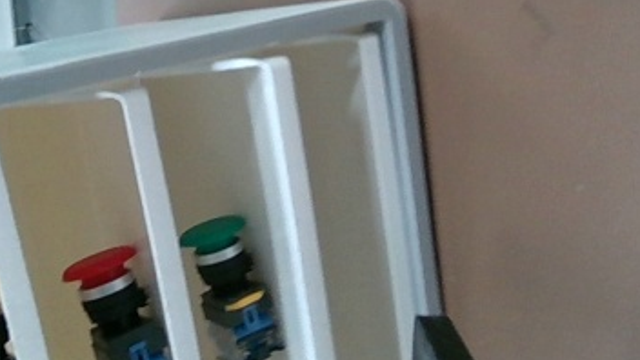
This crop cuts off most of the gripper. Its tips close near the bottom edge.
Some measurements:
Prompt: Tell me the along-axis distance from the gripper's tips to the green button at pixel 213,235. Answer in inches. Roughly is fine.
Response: 8

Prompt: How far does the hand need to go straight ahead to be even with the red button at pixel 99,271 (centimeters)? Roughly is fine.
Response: 17

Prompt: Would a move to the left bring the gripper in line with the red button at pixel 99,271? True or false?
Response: True

